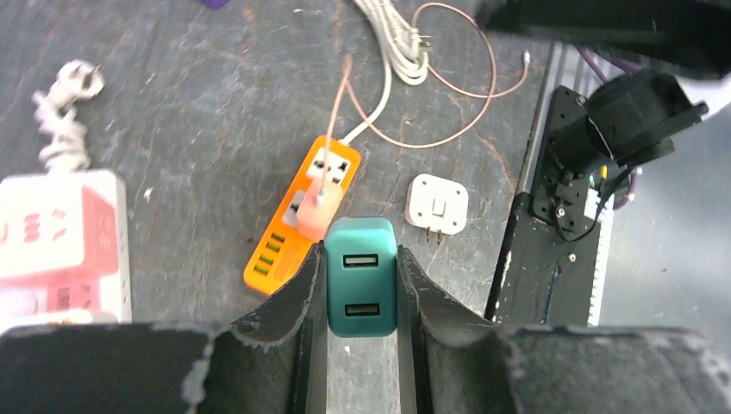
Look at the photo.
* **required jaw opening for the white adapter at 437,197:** 6.7 centimetres
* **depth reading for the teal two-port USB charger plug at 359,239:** 13.3 centimetres
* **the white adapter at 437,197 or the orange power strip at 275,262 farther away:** the white adapter
